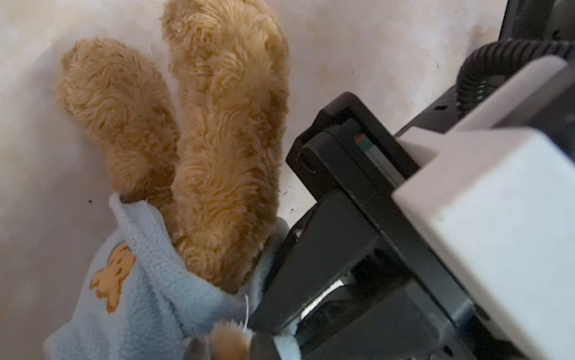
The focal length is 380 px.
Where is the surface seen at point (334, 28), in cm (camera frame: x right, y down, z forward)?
(4.4, -14.0, 37.4)

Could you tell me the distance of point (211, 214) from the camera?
151mm

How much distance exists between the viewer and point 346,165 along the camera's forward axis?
0.442 ft

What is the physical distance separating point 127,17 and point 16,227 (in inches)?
6.73

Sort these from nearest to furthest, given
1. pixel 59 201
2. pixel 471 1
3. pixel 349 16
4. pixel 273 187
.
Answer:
pixel 273 187 < pixel 59 201 < pixel 349 16 < pixel 471 1

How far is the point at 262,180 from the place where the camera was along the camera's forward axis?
0.158 meters

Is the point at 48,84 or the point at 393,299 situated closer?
the point at 393,299

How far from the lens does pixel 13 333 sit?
0.659ft

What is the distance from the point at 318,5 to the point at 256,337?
346mm

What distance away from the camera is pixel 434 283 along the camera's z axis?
130mm

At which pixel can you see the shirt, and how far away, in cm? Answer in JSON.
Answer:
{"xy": [137, 315], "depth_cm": 13.6}

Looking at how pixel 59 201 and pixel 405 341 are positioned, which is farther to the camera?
pixel 59 201

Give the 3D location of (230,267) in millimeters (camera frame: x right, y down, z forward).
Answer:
(-23, 31, 150)

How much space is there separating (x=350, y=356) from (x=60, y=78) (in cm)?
21.5

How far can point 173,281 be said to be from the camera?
13.8 centimetres

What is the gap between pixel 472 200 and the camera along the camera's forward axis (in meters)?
0.069

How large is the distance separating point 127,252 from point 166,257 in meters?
0.025

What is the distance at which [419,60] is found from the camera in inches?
16.05
